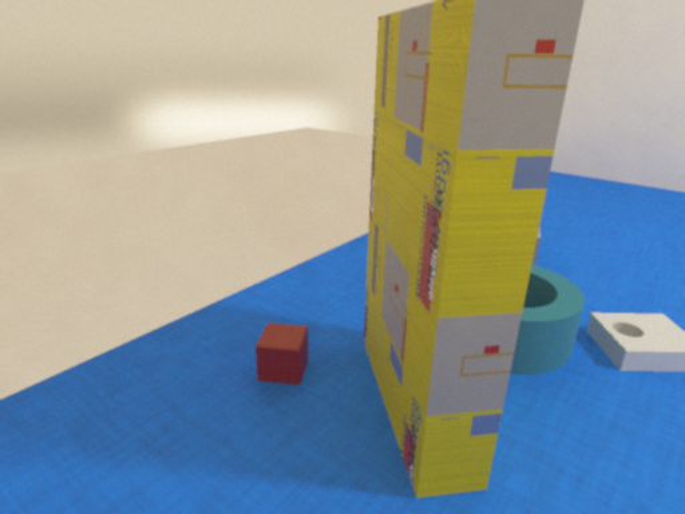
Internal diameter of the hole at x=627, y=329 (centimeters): 2.3 cm
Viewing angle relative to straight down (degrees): 66 degrees
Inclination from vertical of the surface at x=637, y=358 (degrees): 2 degrees
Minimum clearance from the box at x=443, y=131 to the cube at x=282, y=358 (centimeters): 4.8 cm
